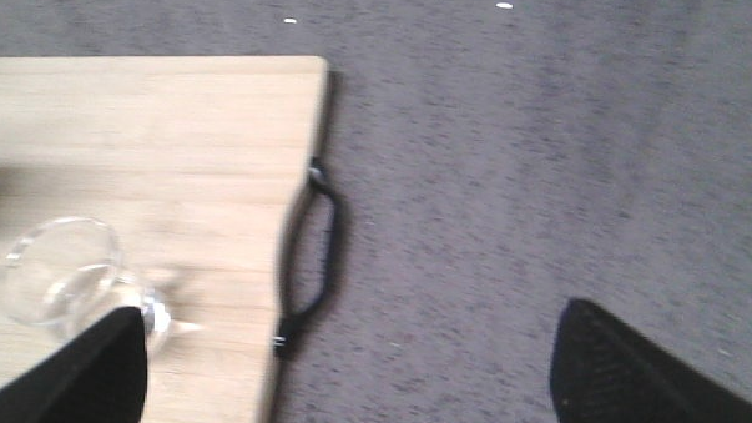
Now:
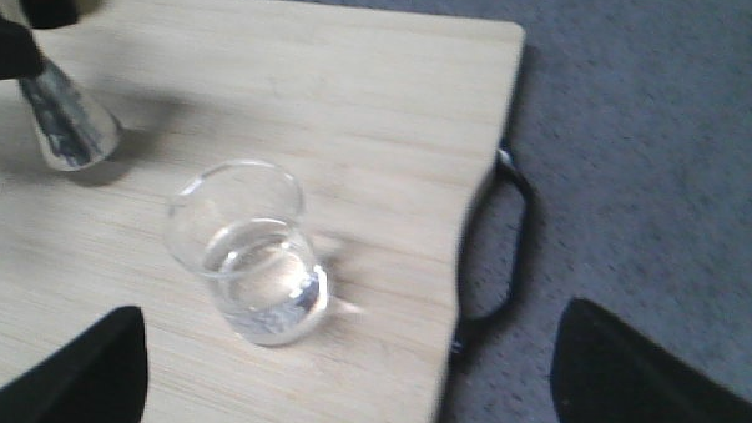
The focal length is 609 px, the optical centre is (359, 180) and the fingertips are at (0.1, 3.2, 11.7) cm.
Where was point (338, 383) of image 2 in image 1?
[180, 392]
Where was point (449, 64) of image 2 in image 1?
[263, 98]
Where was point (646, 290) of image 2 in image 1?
[431, 263]
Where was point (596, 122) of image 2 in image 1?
[390, 131]
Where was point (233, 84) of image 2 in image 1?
[68, 141]
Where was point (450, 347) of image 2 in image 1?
[274, 342]
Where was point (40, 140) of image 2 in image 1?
out of view
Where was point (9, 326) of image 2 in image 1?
out of view
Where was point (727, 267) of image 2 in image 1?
[491, 234]
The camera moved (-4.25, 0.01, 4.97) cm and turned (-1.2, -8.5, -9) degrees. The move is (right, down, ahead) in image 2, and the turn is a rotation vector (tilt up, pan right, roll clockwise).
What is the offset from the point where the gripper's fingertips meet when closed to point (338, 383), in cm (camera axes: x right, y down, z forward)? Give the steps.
Same point in image 1: (180, 392)
Lens distortion: small
Corrected for the turn = (180, 392) rotated by (1.2, 8.5, 9) degrees = (247, 348)
Shift in x = 247 - 338 = -91 px
Pixels from centre = 247 - 359 = -112 px
Depth = (focal length · move right - pixels from centre · move ahead) / shift = (609 · (-4.25) - (-112) · 4.97) / (-91) = (-2588.25 - (-556.64)) / (-91) = -2031.61 / (-91) = 22.3 cm
Right of the camera = (x - centre x) · depth / focal length = (338 - 359) · 22.3 / 609 = -0.8 cm
Down from the camera = (y - centre y) · depth / focal length = (383 - 180) · 22.3 / 609 = 7.4 cm
Offset = (right, down, depth) - fingertips = (-0.8, 7.4, 22.3) - (0.1, 3.2, 11.7) = (-0.9, 4.2, 10.6) cm
Would the fingertips close on that exact spot? no
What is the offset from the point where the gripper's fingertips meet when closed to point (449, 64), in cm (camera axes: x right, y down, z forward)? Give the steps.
Same point in image 1: (263, 98)
Lens distortion: small
Corrected for the turn = (263, 98) rotated by (1.2, 8.5, 9) degrees = (368, 79)
Shift in x = 368 - 449 = -81 px
Pixels from centre = 368 - 359 = 9 px
Depth = (focal length · move right - pixels from centre · move ahead) / shift = (609 · (-4.25) - 9 · 4.97) / (-81) = (-2588.25 - 44.73) / (-81) = -2632.98 / (-81) = 32.5 cm
Right of the camera = (x - centre x) · depth / focal length = (449 - 359) · 32.5 / 609 = 4.8 cm
Down from the camera = (y - centre y) · depth / focal length = (64 - 180) · 32.5 / 609 = -6.2 cm
Offset = (right, down, depth) - fingertips = (4.8, -6.2, 32.5) - (0.1, 3.2, 11.7) = (4.7, -9.4, 20.8) cm
Would the fingertips close on that exact spot? no
